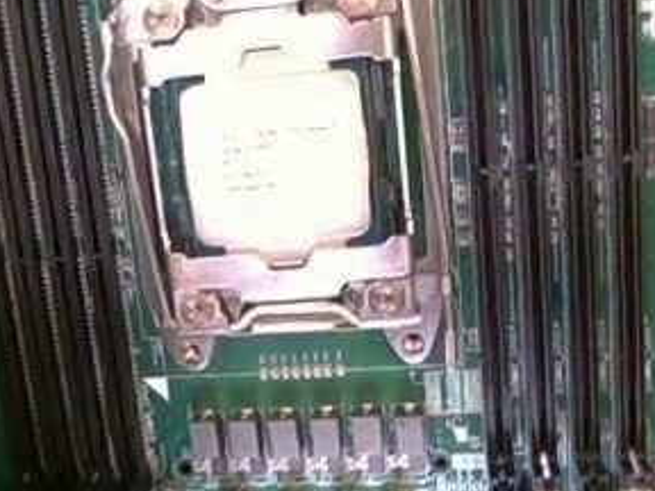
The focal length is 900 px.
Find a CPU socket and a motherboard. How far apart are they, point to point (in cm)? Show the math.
CPU socket: pixel (274, 103), depth ≈ 20.4 cm
Motherboard: pixel (462, 126), depth ≈ 20.2 cm
Offset in the image plane ≈ 4.3 cm
Depth offset = 20.4 - 20.2 = 0.2 cm
Straight-line distance = √(offset in the image plane² + depth offset²) = √(4.3² + 0.2²) = 4.3 cm
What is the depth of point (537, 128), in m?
0.199
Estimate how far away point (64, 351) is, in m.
0.234
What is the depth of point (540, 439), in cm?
21.4
